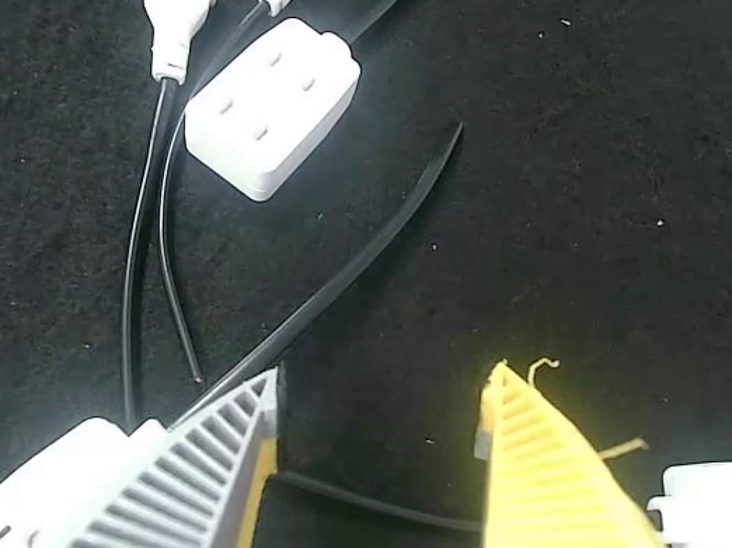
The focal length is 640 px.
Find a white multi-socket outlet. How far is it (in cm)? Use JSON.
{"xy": [265, 112], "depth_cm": 17.0}
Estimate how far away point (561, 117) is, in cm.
21.5
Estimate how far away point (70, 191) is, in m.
0.174
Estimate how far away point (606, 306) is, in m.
0.192
